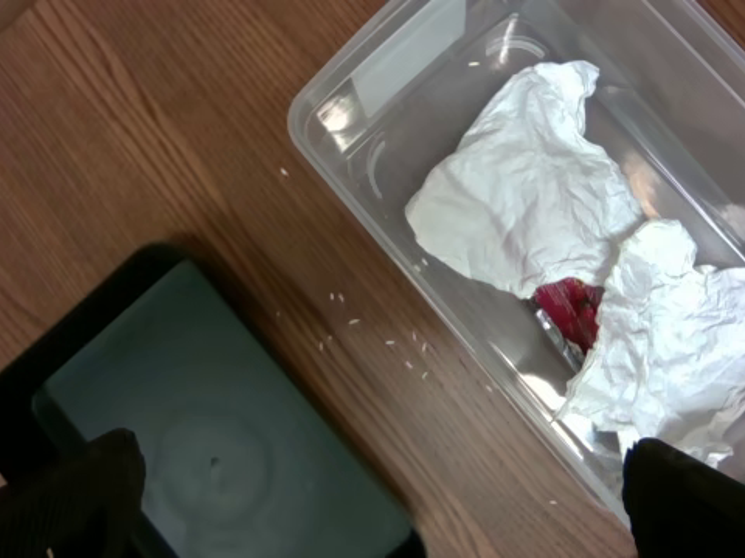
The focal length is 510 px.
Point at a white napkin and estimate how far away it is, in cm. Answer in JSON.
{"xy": [525, 214], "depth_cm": 30.5}
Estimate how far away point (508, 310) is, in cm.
34.1
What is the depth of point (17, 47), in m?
0.369
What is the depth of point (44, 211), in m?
0.365
